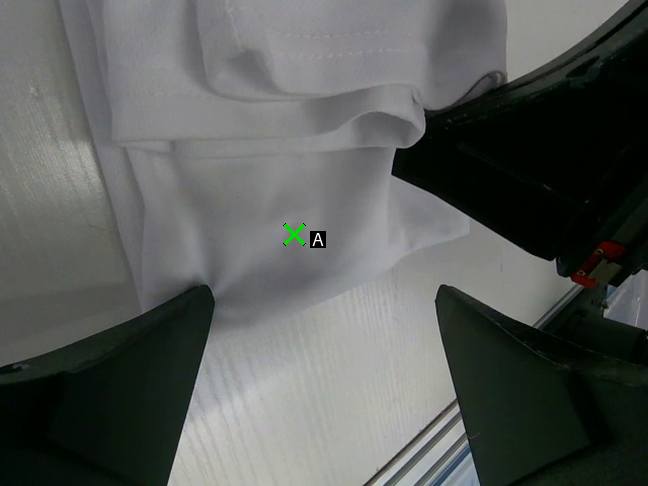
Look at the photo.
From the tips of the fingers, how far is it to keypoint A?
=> 1.1 inches, roughly.
